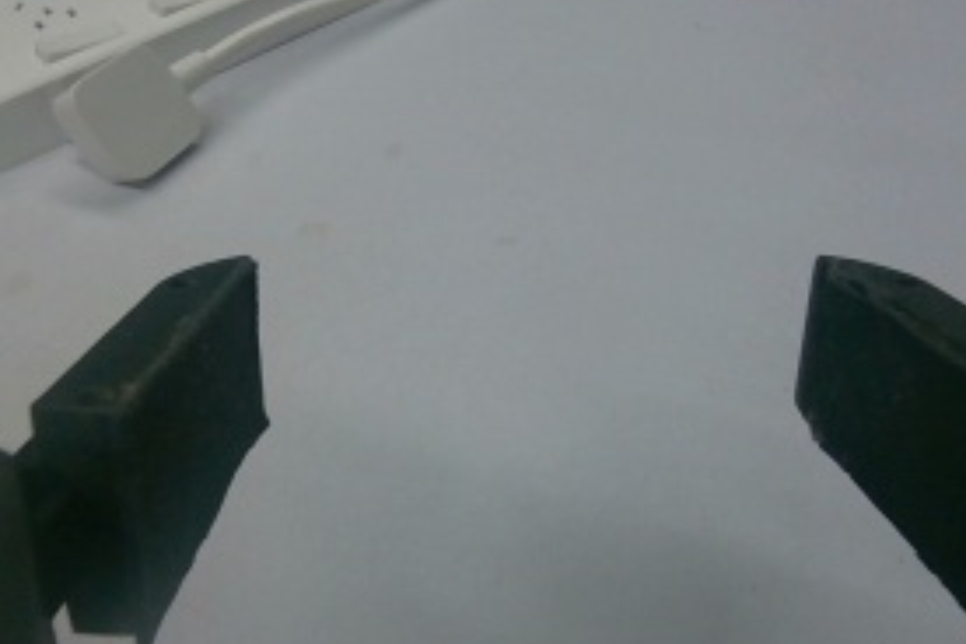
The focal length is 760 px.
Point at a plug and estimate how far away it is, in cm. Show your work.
Location: (131, 120)
Edge pixels: (77, 151), (180, 85)
Apparent span = √((180 − 77)² + (151 − 85)²) = 122 px
Physical span ≈ 3.9 cm
Depth = focal length × physical span / apparent span = 760 × 3.9 / 122 = 24.3 cm
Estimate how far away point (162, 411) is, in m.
0.071
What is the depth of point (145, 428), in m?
0.068
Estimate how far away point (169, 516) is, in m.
0.072
